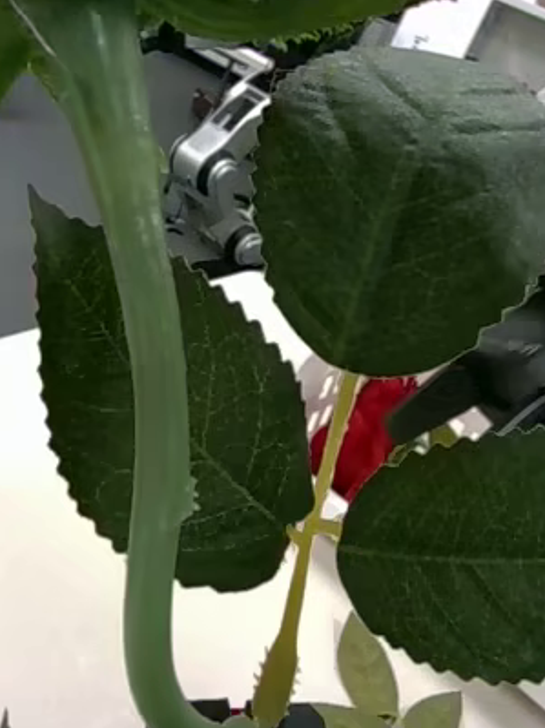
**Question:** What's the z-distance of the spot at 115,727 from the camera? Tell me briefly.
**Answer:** In camera coordinates, the spot at 115,727 has a depth of 389 mm.

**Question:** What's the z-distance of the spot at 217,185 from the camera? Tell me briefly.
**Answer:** In camera coordinates, the spot at 217,185 has a depth of 2042 mm.

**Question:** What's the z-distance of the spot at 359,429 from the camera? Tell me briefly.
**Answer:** In camera coordinates, the spot at 359,429 has a depth of 606 mm.

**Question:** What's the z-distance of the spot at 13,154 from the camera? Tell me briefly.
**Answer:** In camera coordinates, the spot at 13,154 has a depth of 3158 mm.

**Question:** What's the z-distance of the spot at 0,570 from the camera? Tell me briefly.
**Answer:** In camera coordinates, the spot at 0,570 has a depth of 442 mm.

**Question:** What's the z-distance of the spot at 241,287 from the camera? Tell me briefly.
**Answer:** In camera coordinates, the spot at 241,287 has a depth of 937 mm.

